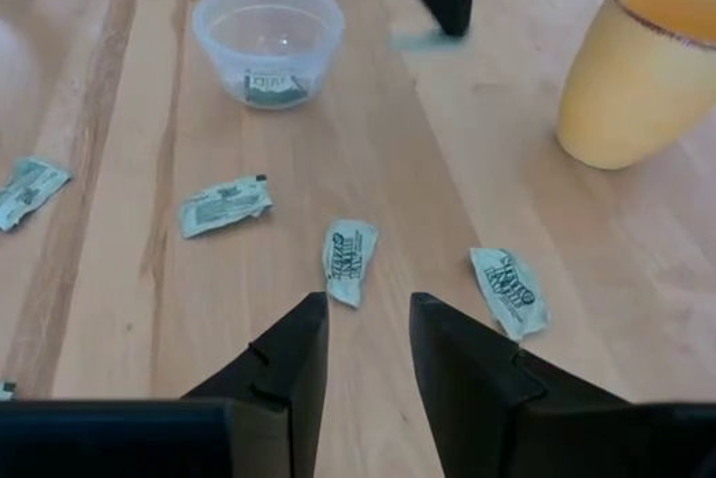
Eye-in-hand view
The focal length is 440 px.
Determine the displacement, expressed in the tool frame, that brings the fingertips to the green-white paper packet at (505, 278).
Right: 92 mm, down: 56 mm and forward: 131 mm
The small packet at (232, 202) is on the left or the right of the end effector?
Left
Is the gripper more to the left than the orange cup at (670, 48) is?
Yes
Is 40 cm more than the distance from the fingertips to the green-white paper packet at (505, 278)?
Yes
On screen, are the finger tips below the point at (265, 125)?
Yes
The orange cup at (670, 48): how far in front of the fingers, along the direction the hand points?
157 mm
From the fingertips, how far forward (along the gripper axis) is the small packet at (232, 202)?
165 mm
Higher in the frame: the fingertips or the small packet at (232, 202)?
The small packet at (232, 202)
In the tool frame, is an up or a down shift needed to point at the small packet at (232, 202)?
Down
